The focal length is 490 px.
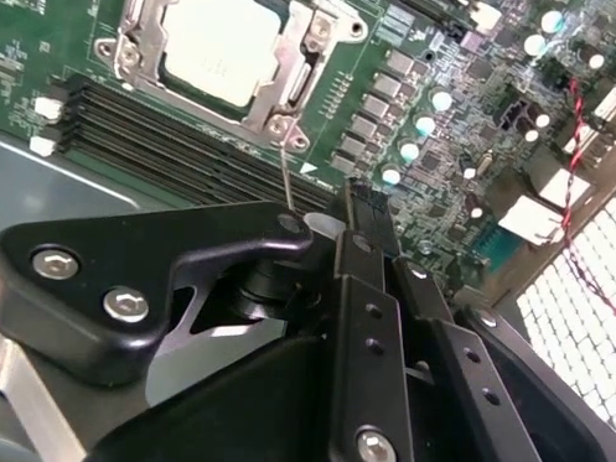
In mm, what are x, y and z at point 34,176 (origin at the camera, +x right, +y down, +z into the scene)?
(-130, -26, 235)

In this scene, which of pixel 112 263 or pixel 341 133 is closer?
pixel 112 263

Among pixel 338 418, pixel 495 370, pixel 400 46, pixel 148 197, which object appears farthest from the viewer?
pixel 148 197

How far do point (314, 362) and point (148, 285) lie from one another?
0.03 metres

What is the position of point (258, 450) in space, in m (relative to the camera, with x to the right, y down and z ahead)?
(-0.007, 0.029, 0.065)

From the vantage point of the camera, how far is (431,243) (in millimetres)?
252

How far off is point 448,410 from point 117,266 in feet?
0.20

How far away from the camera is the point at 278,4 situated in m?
0.19

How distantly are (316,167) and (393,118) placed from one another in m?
0.04

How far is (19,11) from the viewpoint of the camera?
0.21 meters

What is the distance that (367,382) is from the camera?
0.07m

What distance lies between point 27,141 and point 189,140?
8.4 cm

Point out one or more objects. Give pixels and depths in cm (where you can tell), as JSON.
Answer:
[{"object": "thin wire locking lever", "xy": [285, 177]}, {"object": "cpu cover", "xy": [300, 78], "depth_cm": 20.8}]

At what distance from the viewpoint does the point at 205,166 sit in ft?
0.78

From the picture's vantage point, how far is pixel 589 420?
96 millimetres

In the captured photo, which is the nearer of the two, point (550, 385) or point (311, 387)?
point (311, 387)

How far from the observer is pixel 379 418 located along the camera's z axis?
0.07 m

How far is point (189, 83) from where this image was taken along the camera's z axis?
0.707 feet
